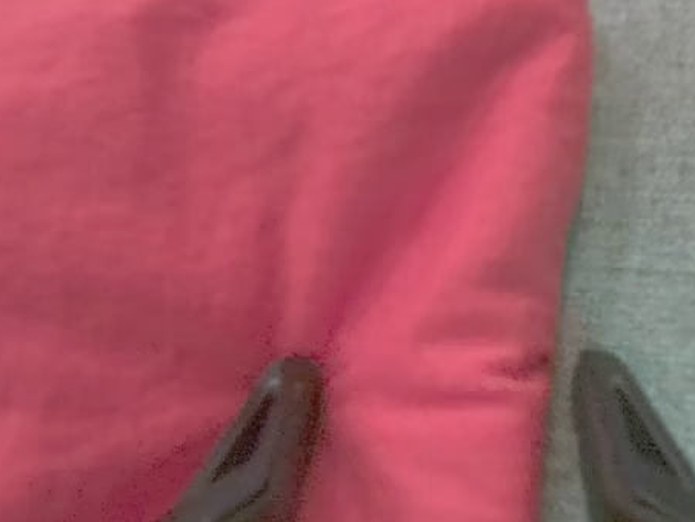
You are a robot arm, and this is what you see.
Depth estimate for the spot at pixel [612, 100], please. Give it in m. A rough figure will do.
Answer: ~0.11 m
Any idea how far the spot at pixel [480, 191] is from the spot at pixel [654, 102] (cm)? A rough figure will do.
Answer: ~3 cm
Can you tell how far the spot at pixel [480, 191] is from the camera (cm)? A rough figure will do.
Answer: ~10 cm
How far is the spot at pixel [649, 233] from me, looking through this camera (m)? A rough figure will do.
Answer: ~0.10 m
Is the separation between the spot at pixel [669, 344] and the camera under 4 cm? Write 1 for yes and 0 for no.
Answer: 0
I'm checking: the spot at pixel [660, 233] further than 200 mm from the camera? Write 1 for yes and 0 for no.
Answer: 0
